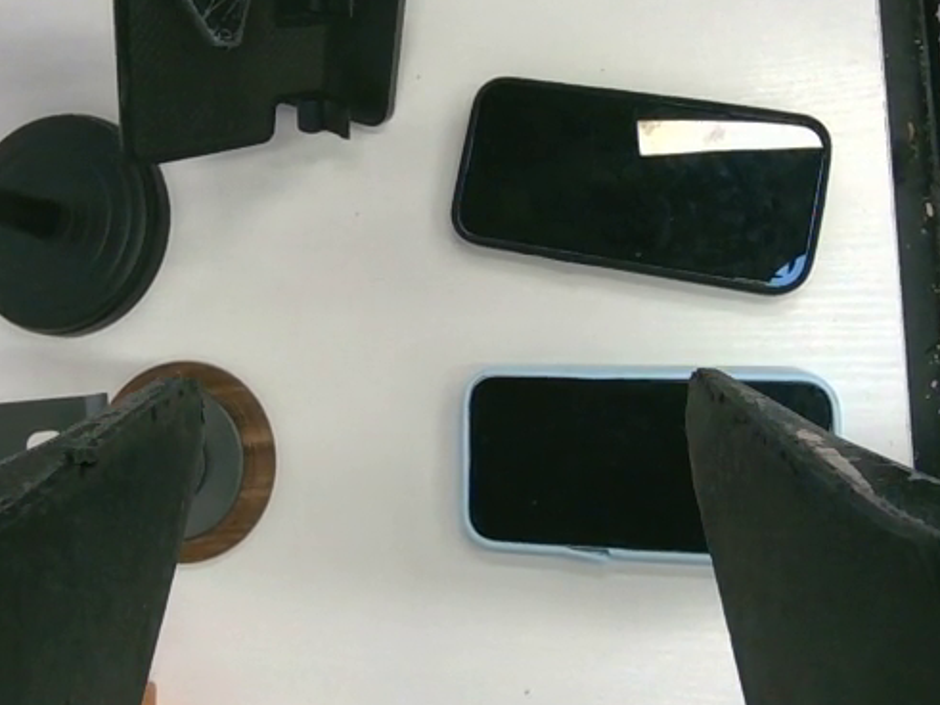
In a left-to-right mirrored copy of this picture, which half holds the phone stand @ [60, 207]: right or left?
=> right
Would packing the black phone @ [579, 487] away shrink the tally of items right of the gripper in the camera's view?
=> yes
